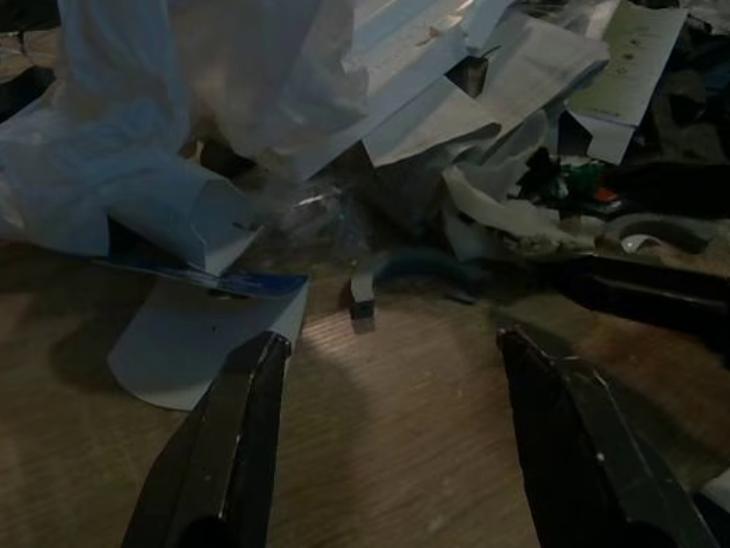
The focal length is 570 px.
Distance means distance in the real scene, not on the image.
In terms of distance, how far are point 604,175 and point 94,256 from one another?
0.858 ft

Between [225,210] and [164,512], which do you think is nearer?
[164,512]

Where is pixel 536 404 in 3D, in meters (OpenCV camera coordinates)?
(0.027, 0.021, 0.091)

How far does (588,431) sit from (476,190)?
206 mm

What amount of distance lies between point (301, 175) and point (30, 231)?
119 millimetres

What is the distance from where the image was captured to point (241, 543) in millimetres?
68

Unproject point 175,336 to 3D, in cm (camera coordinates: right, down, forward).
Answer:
(-7.8, 2.6, 23.4)

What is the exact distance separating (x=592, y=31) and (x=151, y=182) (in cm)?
32.3

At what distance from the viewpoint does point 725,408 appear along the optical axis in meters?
0.230

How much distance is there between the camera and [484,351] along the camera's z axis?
0.248 metres

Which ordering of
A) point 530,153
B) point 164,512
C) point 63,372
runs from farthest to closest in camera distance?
point 530,153 > point 63,372 > point 164,512

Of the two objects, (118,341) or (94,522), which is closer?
(94,522)

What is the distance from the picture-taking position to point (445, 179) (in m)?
0.271

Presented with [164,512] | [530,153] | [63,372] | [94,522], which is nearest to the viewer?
[164,512]

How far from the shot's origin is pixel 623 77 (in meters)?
0.366

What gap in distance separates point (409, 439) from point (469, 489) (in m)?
0.027

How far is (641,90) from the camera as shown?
1.180 ft

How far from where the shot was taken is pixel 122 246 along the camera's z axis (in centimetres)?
25.2

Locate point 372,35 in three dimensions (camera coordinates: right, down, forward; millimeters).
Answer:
(4, -140, 336)

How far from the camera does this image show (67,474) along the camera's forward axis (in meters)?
0.179

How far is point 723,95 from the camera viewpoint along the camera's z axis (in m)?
0.434

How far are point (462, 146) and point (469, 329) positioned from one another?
3.55 inches
